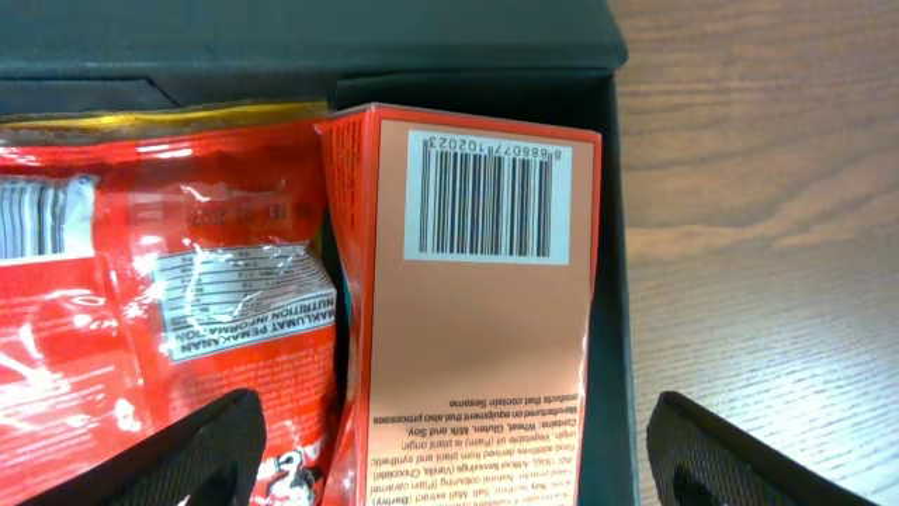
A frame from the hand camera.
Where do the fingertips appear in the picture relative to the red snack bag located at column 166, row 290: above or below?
below
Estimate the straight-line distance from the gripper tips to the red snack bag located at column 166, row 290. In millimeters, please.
76 mm
